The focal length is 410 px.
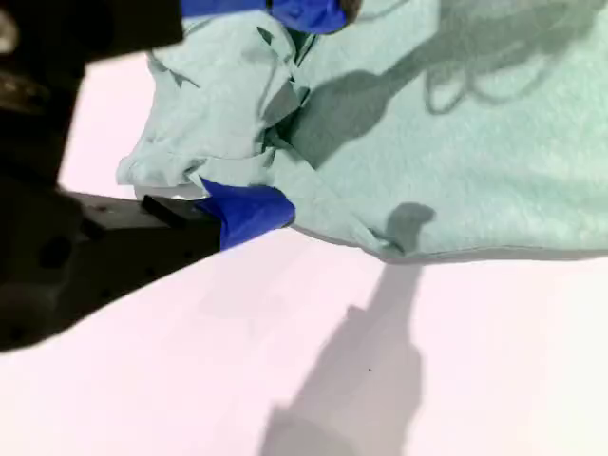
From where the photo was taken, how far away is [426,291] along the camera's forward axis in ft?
0.451

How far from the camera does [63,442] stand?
21.1 cm

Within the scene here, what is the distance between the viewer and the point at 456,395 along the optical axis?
0.123m

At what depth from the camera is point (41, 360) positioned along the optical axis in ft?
0.811

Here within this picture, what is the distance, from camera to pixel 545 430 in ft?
0.358

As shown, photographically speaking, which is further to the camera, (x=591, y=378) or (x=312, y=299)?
(x=312, y=299)

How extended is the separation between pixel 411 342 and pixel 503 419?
0.107ft

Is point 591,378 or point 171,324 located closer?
point 591,378

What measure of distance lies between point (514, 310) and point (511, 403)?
0.090 ft

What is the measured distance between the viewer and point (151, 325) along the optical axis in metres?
0.205

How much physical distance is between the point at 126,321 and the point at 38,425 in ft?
0.269

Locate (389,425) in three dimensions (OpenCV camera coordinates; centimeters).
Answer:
(2.0, 7.1, 13.0)

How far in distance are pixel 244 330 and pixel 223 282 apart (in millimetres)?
28

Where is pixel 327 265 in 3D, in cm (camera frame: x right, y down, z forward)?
(0.1, 2.0, 16.2)

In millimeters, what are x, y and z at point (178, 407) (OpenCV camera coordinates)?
(-63, 88, 179)

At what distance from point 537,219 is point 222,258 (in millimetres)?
134

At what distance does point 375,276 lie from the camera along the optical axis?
14.9 centimetres

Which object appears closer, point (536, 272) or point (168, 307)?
point (536, 272)

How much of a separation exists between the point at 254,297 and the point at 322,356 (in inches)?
1.71

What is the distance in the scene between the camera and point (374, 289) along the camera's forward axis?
14.8 cm

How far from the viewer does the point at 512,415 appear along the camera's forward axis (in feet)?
0.374
